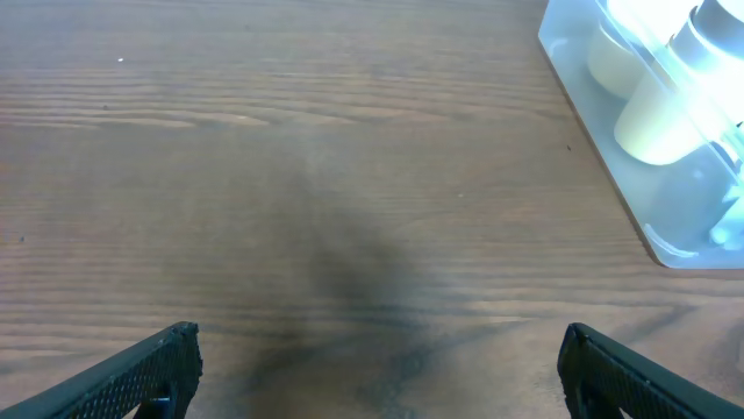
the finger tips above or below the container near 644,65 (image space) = Below.
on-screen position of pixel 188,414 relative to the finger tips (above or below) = Below.
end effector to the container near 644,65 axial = 20.3 centimeters.
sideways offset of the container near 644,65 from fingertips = 18.6 centimeters right.
